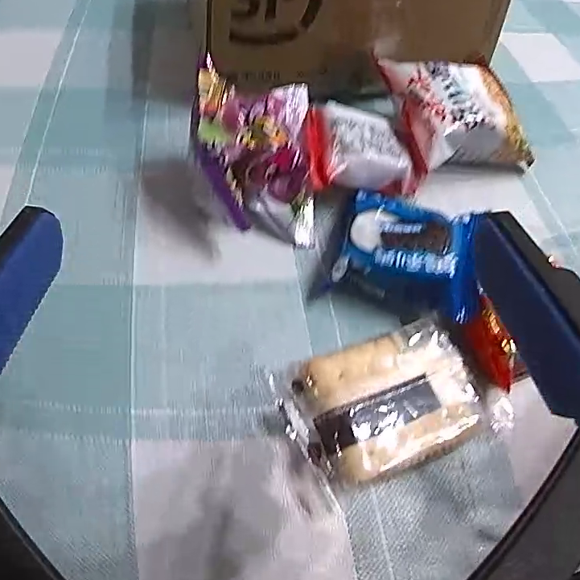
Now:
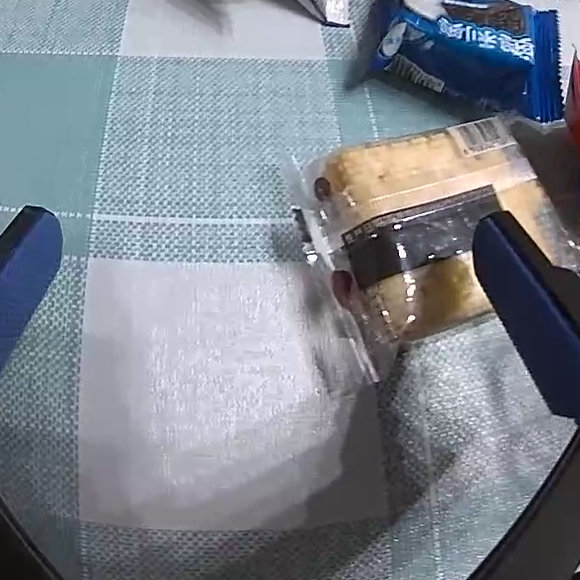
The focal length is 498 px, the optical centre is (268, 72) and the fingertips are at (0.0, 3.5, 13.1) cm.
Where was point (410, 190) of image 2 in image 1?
[362, 383]
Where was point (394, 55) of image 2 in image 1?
[343, 276]
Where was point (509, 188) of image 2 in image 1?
[434, 373]
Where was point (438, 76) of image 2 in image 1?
[380, 287]
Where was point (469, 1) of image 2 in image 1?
[407, 222]
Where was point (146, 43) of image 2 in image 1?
[154, 271]
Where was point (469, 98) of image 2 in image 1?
[407, 301]
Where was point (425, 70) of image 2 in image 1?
[370, 284]
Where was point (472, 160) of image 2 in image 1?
[410, 355]
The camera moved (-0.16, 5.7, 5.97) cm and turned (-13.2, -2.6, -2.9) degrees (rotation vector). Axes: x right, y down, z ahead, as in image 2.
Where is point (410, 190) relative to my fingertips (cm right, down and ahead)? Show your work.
Same point in image 1: (362, 383)
Lens distortion: too large to triangulate
Estimated depth ~ 14.5 cm
Right of the camera ~ 4.3 cm
Down from the camera ~ 3.6 cm
From the fingertips = (right, down, depth) - fingertips = (4.3, 3.6, 14.5) - (0.0, 3.5, 13.1) = (4.3, 0.1, 1.4) cm
Would the fingertips close on that exact spot? maybe
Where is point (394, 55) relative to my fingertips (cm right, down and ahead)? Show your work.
Same point in image 1: (343, 276)
Lens distortion: too large to triangulate
Estimated depth ~ 19.6 cm
Right of the camera = (x - centre x) * depth / focal length = (394 - 268) * 19.6 / 498 = 5.0 cm
Down from the camera = (y - centre y) * depth / focal length = (55 - 72) * 19.6 / 498 = -0.7 cm
From the fingertips = (right, down, depth) - fingertips = (5.0, -0.7, 19.6) - (0.0, 3.5, 13.1) = (5.0, -4.2, 6.5) cm
Would the fingertips close on that exact spot? no
